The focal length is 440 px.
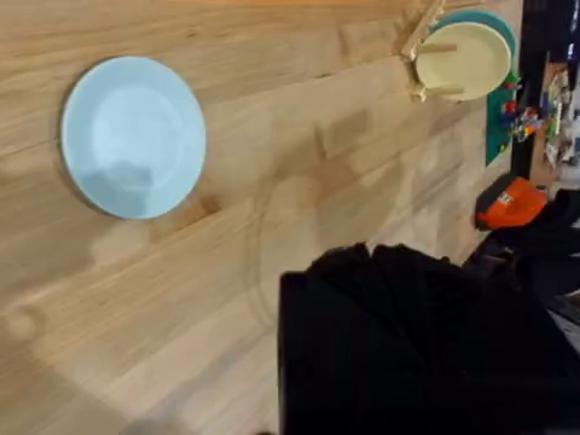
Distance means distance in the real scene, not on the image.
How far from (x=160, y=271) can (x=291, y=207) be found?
6.63 inches

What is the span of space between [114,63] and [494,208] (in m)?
0.847

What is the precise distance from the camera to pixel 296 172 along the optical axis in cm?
46.7

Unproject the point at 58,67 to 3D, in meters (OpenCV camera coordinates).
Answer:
(-0.144, -0.094, 0.269)

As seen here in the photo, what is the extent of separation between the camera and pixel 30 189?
0.875 feet

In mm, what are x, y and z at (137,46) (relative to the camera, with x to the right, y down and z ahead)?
(-108, -121, 307)

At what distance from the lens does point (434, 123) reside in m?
0.719

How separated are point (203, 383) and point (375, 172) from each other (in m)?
0.346

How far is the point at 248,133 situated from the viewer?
403mm

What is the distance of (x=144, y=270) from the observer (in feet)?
1.114

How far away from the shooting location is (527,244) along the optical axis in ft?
5.841

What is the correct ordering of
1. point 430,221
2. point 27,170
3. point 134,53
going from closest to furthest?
point 27,170, point 134,53, point 430,221

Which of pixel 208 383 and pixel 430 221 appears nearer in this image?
pixel 208 383

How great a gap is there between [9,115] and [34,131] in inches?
0.64

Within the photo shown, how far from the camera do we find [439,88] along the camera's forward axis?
2.075ft

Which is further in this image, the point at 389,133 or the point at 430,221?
the point at 430,221

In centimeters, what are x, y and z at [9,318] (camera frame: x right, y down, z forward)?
(-17.6, 6.3, 26.7)

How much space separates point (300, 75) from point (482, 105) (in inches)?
22.56

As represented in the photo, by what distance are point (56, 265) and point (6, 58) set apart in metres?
0.129

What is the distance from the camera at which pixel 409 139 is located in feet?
2.161

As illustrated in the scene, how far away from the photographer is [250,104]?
400mm

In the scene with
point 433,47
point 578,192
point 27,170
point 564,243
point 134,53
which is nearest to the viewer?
point 27,170

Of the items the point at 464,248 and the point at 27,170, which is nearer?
the point at 27,170
